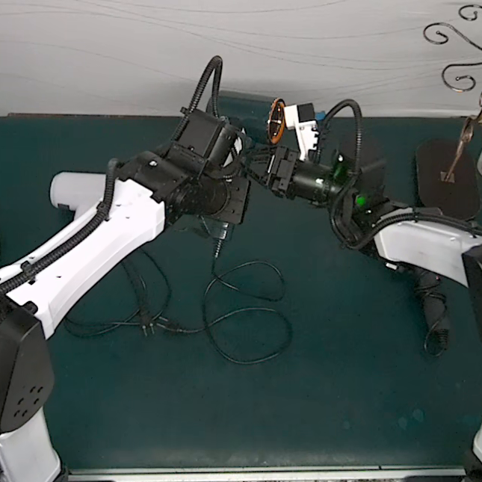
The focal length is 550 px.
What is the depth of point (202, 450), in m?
0.803
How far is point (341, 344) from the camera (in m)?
0.908
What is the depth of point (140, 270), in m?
1.002
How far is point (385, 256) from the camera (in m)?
0.714
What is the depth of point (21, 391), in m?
0.466
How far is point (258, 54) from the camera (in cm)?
115.3
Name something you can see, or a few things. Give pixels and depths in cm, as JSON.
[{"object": "green dryer black cord", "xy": [205, 307], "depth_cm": 94.6}]
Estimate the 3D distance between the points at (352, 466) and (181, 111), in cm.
57.4
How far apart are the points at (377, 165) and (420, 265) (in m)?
0.140
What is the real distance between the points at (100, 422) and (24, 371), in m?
0.431
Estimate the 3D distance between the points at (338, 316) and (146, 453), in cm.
37.5
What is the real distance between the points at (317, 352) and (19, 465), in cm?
49.5
